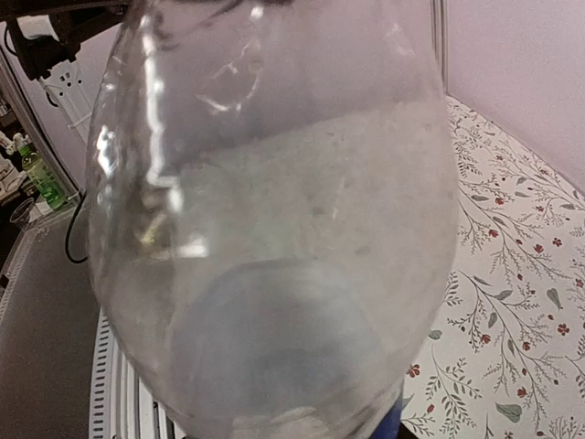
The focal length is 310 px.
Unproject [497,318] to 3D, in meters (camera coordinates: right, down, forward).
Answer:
(0.241, 0.119, 0.300)

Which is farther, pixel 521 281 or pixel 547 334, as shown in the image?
pixel 521 281

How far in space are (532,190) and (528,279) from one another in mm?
190

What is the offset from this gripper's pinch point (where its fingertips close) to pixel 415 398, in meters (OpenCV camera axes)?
(0.123, 0.132, 0.172)

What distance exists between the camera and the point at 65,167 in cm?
64.0

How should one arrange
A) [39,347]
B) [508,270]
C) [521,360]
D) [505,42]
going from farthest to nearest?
[505,42]
[39,347]
[508,270]
[521,360]

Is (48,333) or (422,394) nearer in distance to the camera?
(422,394)

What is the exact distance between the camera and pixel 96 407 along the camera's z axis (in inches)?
12.12

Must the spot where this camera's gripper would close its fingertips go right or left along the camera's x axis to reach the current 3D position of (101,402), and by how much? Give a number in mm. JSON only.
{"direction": "left", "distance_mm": 261}

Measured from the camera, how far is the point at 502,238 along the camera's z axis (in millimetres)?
376

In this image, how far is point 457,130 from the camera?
58.4 centimetres

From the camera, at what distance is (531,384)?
0.764ft

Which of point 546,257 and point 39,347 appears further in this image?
point 39,347

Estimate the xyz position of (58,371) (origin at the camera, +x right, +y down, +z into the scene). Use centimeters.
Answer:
(-37.0, 24.3, 35.3)

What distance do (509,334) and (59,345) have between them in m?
0.654

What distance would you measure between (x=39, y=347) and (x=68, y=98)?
0.424m

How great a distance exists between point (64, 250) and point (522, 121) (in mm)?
1042

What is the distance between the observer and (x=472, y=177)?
476mm

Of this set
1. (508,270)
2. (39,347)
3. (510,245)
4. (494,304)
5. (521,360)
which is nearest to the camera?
(521,360)

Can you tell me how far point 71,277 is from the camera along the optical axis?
50.2 centimetres

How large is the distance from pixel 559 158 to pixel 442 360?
47.1cm

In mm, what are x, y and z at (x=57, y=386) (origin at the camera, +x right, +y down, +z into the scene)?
(-364, 259, 334)

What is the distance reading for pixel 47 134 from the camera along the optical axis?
57.3cm

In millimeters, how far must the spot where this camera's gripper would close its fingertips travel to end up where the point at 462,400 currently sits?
268

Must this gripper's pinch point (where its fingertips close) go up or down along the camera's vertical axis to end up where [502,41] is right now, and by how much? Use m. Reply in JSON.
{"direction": "up", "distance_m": 0.417}

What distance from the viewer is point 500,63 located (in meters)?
0.506

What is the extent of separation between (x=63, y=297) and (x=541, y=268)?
0.788 m
